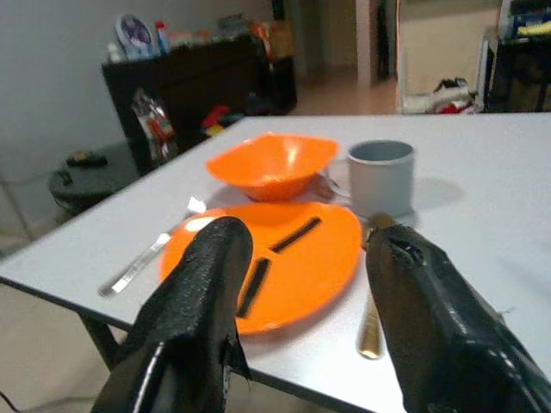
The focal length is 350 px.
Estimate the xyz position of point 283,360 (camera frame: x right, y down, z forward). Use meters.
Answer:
(0.003, 0.133, 0.303)

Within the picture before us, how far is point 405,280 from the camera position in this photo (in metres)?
0.074

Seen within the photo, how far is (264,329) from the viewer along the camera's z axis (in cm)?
31.3

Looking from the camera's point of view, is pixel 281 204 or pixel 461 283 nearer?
pixel 461 283

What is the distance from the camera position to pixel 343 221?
17.31 inches

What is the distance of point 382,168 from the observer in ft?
1.367

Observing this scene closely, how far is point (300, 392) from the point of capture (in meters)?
0.284

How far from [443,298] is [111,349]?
0.640 m

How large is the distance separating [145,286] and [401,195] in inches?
12.87

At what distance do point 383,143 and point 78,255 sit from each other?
45.2cm

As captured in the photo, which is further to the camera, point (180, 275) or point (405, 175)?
point (405, 175)

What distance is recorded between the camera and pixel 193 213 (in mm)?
546

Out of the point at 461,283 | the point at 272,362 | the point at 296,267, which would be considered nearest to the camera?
the point at 461,283

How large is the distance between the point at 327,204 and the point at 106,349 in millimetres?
432

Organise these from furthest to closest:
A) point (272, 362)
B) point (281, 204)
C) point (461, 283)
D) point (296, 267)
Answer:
1. point (281, 204)
2. point (296, 267)
3. point (272, 362)
4. point (461, 283)

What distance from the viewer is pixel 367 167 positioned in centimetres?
42.4

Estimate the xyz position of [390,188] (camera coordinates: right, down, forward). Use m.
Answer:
(0.135, -0.021, 0.428)

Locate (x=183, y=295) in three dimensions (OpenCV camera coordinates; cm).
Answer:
(-1.7, 1.6, 6.4)

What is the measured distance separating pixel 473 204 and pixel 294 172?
0.269 metres

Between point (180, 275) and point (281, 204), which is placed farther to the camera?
point (281, 204)

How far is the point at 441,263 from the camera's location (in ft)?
0.234

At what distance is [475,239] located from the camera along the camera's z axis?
411 mm
